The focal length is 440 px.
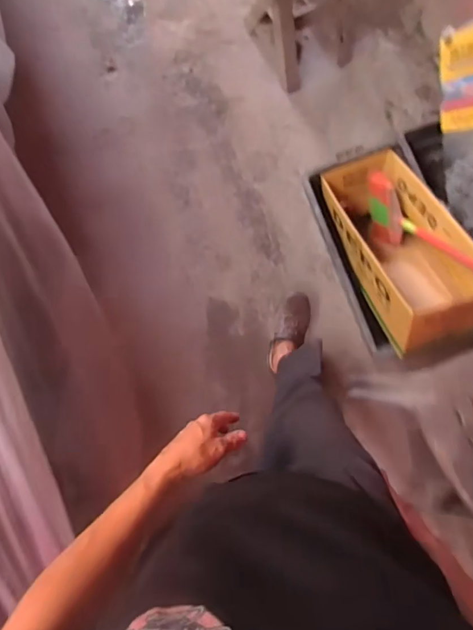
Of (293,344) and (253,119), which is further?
(253,119)

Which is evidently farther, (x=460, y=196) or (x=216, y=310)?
(x=216, y=310)

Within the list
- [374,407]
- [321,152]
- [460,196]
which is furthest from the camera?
[321,152]

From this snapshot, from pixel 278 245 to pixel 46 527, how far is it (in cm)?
107.3

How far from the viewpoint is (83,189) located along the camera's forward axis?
143.1cm

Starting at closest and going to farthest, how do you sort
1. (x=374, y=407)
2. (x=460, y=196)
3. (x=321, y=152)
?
1. (x=460, y=196)
2. (x=374, y=407)
3. (x=321, y=152)

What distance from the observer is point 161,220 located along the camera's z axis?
1.44m

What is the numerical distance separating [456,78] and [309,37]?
1.841 ft

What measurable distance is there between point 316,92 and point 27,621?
1596 mm

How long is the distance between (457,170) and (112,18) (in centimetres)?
129.5

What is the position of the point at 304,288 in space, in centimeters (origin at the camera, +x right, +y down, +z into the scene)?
(21.8, -9.4, 145.2)

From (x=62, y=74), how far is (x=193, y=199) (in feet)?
2.22

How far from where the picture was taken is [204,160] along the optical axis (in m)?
1.44

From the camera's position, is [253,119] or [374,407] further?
[253,119]

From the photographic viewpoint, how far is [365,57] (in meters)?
1.58

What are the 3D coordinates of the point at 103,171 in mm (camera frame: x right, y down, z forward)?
(-451, -489, 1437)

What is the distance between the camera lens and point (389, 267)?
134.2cm

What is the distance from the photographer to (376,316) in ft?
3.93

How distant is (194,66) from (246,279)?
76.0 cm

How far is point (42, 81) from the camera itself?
58.29 inches

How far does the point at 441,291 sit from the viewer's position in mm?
1229

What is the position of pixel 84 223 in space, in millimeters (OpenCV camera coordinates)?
(-508, -312, 1426)

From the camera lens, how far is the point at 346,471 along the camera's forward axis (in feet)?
2.11
